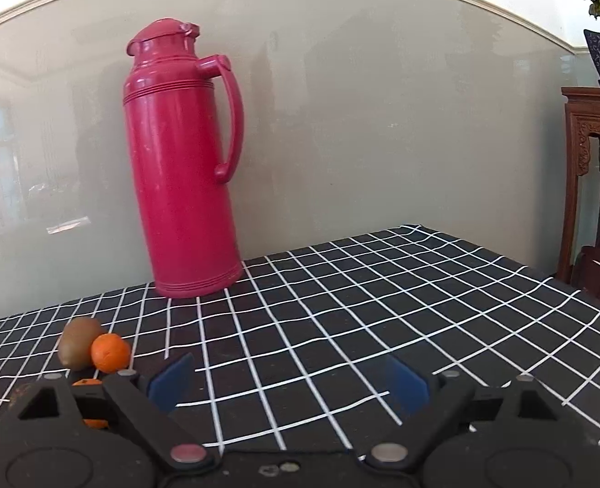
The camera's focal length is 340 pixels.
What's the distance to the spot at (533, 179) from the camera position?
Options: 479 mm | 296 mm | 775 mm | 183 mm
775 mm
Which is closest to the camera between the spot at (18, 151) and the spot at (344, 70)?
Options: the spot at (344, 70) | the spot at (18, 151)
the spot at (18, 151)
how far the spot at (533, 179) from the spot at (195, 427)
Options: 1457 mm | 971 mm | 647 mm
971 mm
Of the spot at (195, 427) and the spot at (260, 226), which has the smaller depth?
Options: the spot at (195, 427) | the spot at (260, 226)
the spot at (195, 427)
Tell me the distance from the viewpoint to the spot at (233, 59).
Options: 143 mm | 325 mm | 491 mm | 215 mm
491 mm
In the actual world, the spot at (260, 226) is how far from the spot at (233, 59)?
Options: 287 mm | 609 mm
287 mm
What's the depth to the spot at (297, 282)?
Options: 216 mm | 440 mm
440 mm
